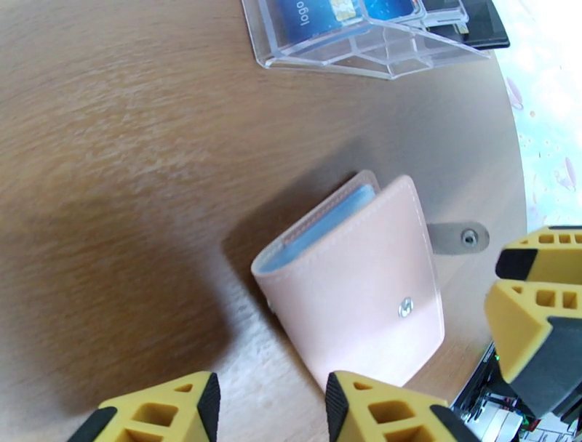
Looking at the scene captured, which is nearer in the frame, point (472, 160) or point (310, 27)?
point (310, 27)

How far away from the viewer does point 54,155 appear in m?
0.072

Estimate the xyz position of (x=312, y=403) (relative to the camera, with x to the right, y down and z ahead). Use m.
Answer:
(0.017, 0.085, 0.131)

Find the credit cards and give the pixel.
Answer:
[389,7]

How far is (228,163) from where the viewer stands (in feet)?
0.342

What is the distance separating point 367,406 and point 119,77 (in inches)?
4.78

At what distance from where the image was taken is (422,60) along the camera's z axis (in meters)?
0.120

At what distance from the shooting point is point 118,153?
8.4 centimetres

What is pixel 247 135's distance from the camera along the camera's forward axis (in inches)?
4.23

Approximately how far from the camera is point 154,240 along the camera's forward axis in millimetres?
92

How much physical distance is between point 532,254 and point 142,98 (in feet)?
0.575

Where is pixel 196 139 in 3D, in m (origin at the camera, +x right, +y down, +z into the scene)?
(-0.027, -0.030, 0.098)

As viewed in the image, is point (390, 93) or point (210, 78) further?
point (390, 93)

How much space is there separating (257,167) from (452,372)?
0.856 ft

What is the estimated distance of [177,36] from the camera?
0.296 ft

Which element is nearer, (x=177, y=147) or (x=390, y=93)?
(x=177, y=147)

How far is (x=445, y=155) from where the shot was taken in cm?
18.6

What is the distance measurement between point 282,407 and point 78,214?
0.114 meters
